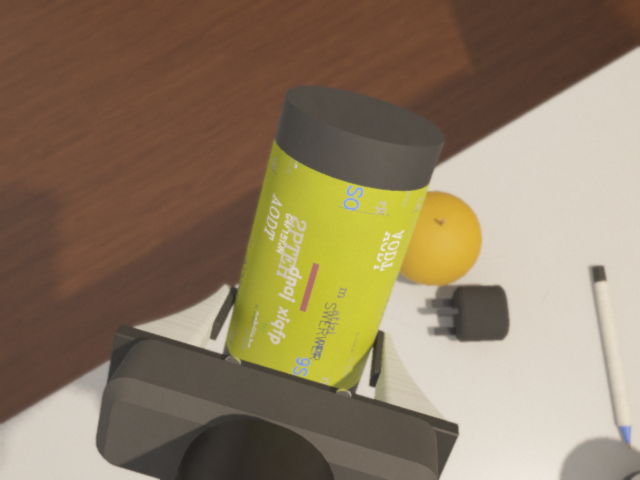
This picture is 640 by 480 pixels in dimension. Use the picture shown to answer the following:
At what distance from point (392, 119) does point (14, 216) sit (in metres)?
1.152

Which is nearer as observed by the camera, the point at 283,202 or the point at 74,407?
the point at 283,202

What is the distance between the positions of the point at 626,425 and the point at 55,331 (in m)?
0.942

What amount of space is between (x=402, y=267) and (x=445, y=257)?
34 mm

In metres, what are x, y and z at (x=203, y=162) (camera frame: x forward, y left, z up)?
(1.277, 0.211, 0.140)

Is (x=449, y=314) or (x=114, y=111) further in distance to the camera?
(x=114, y=111)

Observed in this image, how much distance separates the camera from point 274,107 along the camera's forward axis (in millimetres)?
1312

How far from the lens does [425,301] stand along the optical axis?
550mm

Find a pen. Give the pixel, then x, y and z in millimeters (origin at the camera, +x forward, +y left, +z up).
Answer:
(612,352), at (530, -220, -84)

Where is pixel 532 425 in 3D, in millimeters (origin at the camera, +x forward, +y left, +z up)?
(523, -157, -137)

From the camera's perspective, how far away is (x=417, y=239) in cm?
50.0

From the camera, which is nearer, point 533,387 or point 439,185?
point 533,387

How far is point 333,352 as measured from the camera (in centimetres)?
24.3

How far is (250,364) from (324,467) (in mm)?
47

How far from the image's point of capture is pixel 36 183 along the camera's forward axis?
4.136ft

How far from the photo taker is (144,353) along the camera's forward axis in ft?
0.644

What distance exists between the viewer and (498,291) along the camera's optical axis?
1.695 feet

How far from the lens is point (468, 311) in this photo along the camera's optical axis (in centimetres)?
51.0
